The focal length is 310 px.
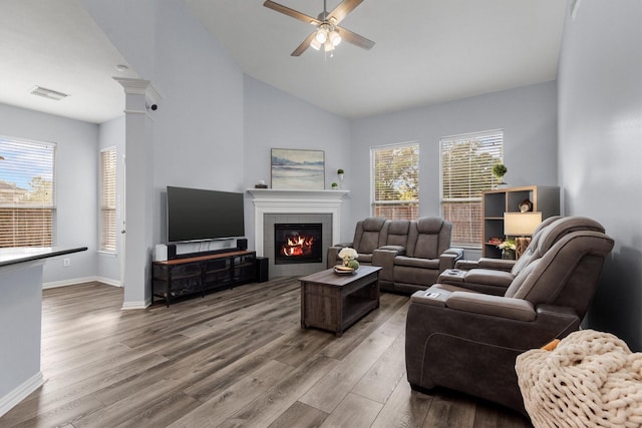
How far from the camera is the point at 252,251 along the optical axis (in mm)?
4996

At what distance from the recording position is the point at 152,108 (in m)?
3.82

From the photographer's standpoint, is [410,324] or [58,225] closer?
[410,324]

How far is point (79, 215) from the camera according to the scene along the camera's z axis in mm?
5273

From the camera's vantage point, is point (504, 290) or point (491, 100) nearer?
point (504, 290)

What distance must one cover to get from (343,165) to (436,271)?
3112 mm

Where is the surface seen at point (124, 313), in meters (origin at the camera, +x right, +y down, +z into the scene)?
(-2.25, 1.14, 3.57)

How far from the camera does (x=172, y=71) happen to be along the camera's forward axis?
13.4ft

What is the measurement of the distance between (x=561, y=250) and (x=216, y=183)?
14.2 feet

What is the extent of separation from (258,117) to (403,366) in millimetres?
4627

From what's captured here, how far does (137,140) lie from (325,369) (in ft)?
10.8

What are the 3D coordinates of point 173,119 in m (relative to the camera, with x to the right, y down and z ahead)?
(-1.97, -1.25, 4.14)

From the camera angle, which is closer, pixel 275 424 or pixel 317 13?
pixel 275 424

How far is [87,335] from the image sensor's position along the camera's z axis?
2945 millimetres

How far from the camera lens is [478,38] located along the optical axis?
3826 millimetres

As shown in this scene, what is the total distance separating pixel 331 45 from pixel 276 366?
283 cm

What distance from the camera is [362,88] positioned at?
5.30 m

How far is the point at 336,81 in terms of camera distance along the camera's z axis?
514 cm

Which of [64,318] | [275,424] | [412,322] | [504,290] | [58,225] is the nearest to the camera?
[275,424]

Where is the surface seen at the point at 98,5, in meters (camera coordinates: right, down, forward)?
(-1.91, -1.79, 2.68)

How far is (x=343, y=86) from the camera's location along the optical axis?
5277 millimetres

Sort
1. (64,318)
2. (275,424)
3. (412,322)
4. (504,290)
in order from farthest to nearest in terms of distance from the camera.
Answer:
(64,318)
(504,290)
(412,322)
(275,424)

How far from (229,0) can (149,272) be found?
11.3ft
